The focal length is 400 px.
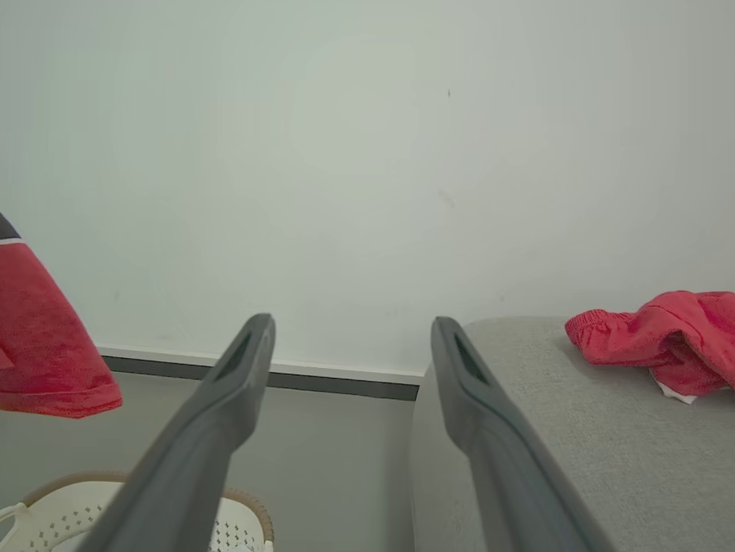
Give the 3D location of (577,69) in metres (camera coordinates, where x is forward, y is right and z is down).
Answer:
(0.608, 0.312, -0.306)

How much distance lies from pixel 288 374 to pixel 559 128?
67.4 cm

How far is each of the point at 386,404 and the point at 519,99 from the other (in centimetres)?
61.5

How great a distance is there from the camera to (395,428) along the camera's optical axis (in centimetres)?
77.5

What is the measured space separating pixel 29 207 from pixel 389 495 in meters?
0.840

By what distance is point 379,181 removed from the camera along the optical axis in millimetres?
687

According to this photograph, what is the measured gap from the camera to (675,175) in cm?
65.5

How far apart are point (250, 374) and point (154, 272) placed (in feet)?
2.589

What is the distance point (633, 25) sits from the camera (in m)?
0.582

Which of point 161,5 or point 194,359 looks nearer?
point 161,5

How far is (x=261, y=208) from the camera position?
714 millimetres

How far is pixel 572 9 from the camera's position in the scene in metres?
0.580

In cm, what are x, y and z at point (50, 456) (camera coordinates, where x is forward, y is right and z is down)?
(64.5, -55.1, 31.2)

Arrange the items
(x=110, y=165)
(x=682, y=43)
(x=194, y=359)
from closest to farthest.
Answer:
(x=682, y=43) < (x=110, y=165) < (x=194, y=359)

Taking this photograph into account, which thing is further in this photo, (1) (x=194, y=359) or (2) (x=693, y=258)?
(1) (x=194, y=359)

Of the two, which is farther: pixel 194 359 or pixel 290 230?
pixel 194 359

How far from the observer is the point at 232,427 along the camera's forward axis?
0.081 m

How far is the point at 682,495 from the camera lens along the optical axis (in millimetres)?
249

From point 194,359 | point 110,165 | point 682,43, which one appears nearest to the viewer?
point 682,43

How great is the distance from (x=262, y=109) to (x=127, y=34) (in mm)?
233

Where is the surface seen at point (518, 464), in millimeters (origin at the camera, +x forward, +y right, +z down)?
(66, 26, 32)

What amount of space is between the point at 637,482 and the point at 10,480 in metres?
0.857

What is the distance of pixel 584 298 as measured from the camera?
0.747 metres
